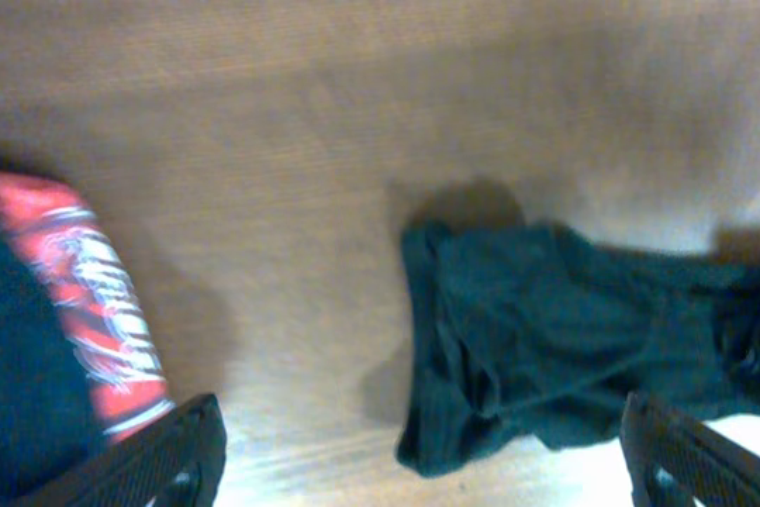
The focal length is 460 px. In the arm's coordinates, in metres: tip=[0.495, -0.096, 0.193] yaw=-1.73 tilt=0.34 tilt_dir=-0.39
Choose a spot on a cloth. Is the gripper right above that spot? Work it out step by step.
Cloth: pixel (560, 324)
Where the gripper would land: (398, 267)
Gap right in the picture ≈ 0.098 m
Gap up in the picture ≈ -0.032 m
Picture right, in the arm's axes = (cos(yaw), sin(yaw)) = (cos(-1.73), sin(-1.73)) = (-0.159, -0.987)
Picture up, in the arm's axes = (-sin(yaw), cos(yaw)) = (0.987, -0.159)
Move = gap right * picture right + gap up * picture up = 0.098 * (-0.159, -0.987) + (-0.032) * (0.987, -0.159) = (-0.047, -0.092) m
New position = tip + move = (0.495, -0.096) + (-0.047, -0.092) = (0.448, -0.188) m
Distance to move = sqrt((-0.047)^2 + (-0.092)^2) = 0.103 m
Lined up (within 0.02 m)? 0.103 >= 0.02, so no
